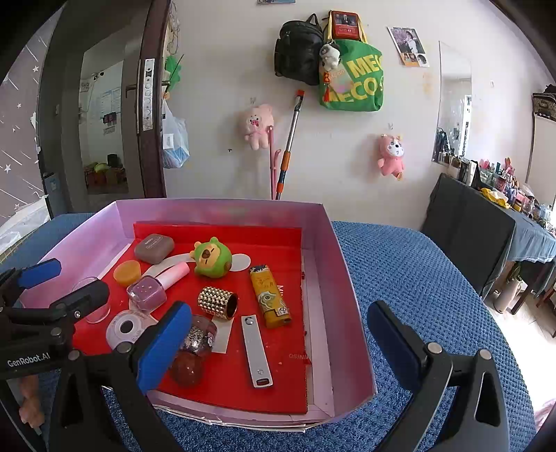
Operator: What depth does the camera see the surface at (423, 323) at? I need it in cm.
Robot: 17.4 cm
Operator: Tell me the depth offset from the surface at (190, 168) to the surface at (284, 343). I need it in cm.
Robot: -98.5 cm
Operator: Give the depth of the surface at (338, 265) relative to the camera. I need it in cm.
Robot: 15.8 cm
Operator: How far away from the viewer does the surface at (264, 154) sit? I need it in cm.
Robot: 107.2 cm
